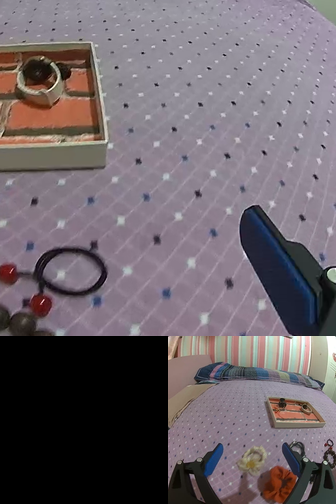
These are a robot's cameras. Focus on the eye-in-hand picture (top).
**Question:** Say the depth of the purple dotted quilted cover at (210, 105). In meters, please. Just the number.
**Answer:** 0.432

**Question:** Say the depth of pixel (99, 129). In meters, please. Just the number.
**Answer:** 0.355

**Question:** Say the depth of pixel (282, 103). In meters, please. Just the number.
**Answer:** 0.465

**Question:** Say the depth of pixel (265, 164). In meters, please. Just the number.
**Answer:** 0.361

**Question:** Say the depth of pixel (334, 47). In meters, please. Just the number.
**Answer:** 0.725

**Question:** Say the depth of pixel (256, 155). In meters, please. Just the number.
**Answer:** 0.370

